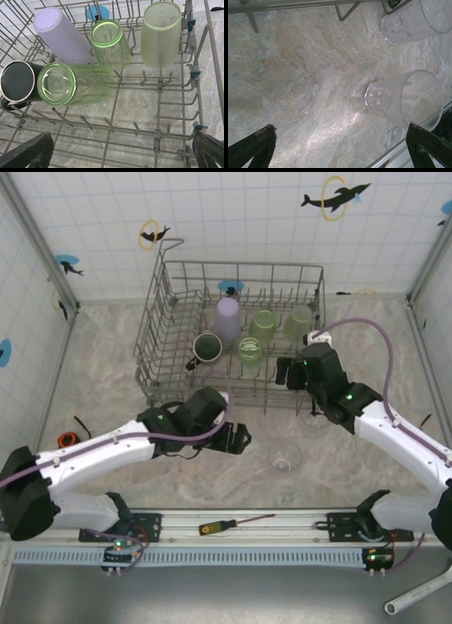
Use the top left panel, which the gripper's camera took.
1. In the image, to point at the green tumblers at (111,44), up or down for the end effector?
up
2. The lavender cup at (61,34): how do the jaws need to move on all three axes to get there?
left by 11.7 cm, up by 4.2 cm and forward by 21.9 cm
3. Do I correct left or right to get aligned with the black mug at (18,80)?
left
